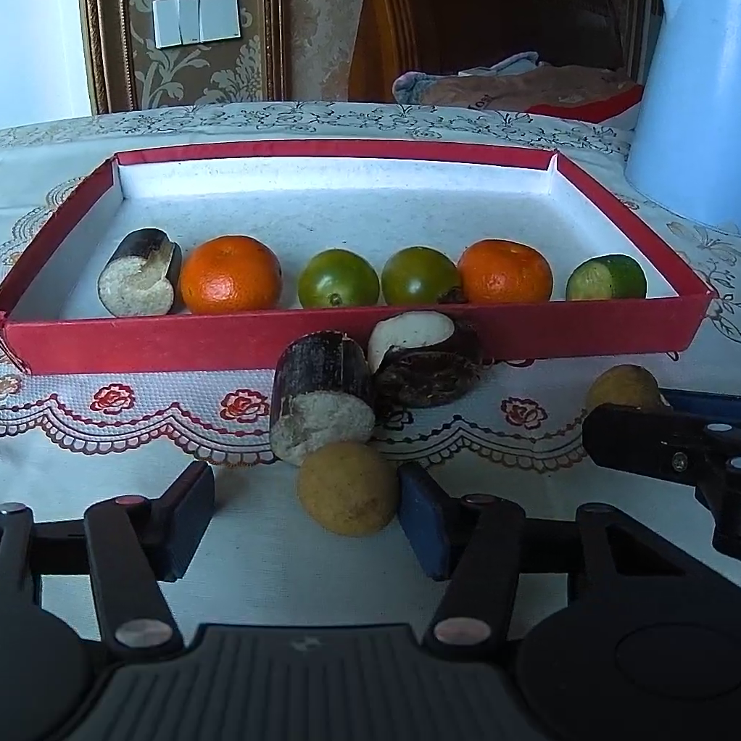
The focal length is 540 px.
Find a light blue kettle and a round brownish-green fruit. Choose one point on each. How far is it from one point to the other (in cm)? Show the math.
Light blue kettle: pixel (710, 140), depth: about 32.7 cm
Round brownish-green fruit: pixel (336, 278), depth: about 22.0 cm
Offset across the image: about 34.8 cm
Depth offset = 32.7 - 22.0 = 10.7 cm
Distance = sqrt(offset across the image^2 + depth offset^2) = sqrt(34.8^2 + 10.7^2) = 36.4 cm
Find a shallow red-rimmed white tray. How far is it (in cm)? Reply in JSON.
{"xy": [373, 199], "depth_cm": 34.3}
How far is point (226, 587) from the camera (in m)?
0.142
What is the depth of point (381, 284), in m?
0.234
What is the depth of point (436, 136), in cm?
48.2
